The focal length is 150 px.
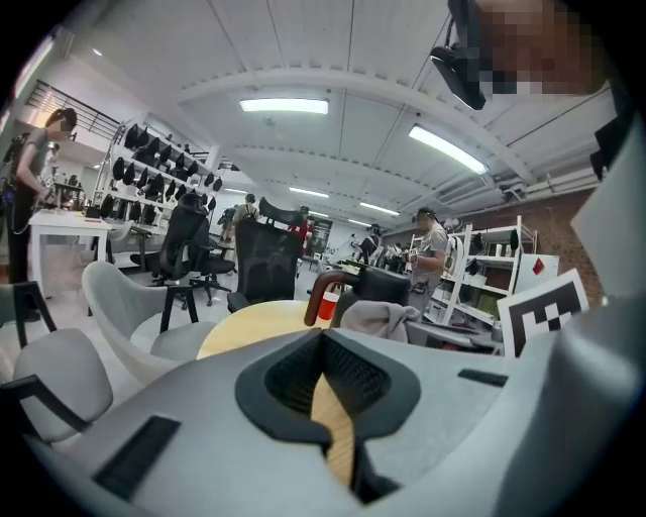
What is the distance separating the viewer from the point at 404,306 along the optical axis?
21.5 centimetres

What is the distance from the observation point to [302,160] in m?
3.073

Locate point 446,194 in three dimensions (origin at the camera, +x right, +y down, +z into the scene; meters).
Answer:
(2.701, -1.290, 2.603)

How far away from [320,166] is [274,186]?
2176 millimetres

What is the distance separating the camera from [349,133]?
6.913 ft

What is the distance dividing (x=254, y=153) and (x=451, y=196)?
454.4 centimetres

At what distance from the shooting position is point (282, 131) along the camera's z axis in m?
2.354

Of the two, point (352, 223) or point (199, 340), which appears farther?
point (352, 223)

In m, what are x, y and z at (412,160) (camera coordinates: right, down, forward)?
(1.666, -1.723, 2.275)

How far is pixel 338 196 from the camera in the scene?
4653 mm

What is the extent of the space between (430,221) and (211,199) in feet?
11.634

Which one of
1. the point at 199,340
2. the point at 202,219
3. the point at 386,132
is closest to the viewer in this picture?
the point at 199,340

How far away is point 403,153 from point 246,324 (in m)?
3.151

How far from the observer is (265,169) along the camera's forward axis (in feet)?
13.275

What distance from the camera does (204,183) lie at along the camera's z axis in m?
2.202

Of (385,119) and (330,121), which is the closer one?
(385,119)

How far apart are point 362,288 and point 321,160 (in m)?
3.516

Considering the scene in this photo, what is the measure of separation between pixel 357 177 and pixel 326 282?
3940mm

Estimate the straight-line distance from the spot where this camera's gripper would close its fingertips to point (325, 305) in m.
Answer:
0.386

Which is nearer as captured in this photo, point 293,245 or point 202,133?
point 293,245

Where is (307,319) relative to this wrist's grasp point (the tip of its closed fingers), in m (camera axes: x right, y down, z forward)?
(-0.032, 0.061, 0.142)

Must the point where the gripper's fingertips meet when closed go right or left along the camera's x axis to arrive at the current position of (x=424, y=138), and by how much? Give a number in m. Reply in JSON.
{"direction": "right", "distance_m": 1.222}

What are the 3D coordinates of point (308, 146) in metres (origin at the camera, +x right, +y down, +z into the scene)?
(-0.261, -2.214, 2.753)

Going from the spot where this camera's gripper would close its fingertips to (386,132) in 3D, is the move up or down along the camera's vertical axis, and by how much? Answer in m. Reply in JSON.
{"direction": "up", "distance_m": 1.913}

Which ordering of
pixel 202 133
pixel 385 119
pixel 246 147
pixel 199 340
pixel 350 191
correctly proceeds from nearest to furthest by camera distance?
pixel 199 340 → pixel 385 119 → pixel 202 133 → pixel 246 147 → pixel 350 191

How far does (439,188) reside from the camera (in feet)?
8.623

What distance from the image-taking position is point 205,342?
22.3 centimetres
